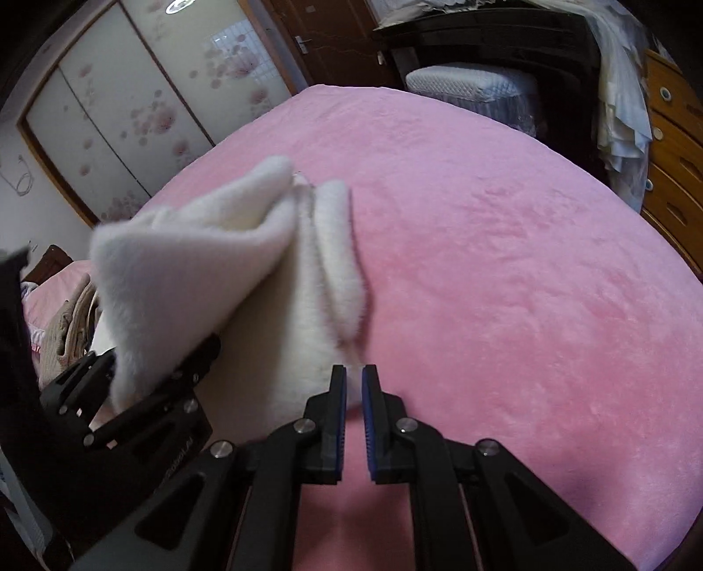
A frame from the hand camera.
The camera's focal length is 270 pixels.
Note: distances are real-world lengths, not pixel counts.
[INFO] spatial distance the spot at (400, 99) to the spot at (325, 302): 18.5 inches
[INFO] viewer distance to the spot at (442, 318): 6.2 inches
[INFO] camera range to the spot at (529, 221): 6.6 inches
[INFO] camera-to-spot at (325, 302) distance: 6.1 inches
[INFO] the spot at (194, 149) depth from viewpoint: 61.8 inches
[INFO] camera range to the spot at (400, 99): 15.7 inches
